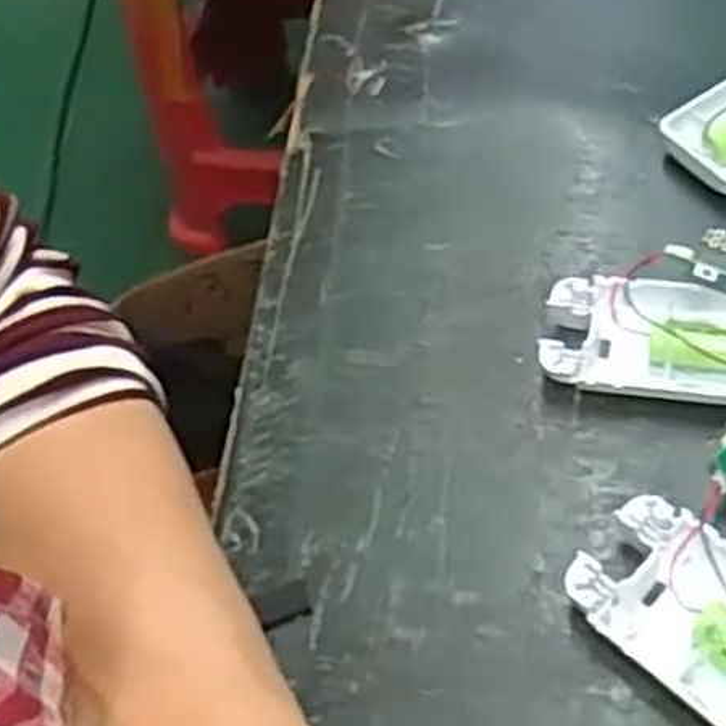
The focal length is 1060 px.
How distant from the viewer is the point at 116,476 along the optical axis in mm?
297

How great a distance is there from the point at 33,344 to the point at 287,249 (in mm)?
129

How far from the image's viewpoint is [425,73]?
0.46 metres

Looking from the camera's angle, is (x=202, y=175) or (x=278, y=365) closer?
(x=278, y=365)

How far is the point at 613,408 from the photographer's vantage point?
356 millimetres

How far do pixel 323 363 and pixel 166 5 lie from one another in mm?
800

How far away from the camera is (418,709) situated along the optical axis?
12.17 inches

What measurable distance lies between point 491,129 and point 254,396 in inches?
6.06

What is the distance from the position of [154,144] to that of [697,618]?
102.1 cm

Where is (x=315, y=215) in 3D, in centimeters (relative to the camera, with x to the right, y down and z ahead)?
(-1.8, -6.0, 43.4)

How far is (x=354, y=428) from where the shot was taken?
370 millimetres

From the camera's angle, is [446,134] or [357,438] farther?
[446,134]

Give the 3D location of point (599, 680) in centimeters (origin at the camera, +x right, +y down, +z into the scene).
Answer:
(6.8, 9.1, 30.4)

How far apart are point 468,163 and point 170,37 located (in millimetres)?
762

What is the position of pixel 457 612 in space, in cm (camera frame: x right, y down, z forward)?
(2.9, 7.5, 32.4)

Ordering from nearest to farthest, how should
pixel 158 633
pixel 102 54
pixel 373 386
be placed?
1. pixel 158 633
2. pixel 373 386
3. pixel 102 54

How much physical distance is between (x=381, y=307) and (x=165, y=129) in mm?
863

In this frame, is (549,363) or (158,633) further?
(549,363)

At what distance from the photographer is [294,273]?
0.41m

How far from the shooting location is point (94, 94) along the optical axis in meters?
1.19

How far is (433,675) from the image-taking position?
0.32 metres

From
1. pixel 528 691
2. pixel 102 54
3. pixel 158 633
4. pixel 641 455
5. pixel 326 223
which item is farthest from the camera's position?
pixel 102 54

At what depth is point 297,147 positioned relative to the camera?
45.5 centimetres
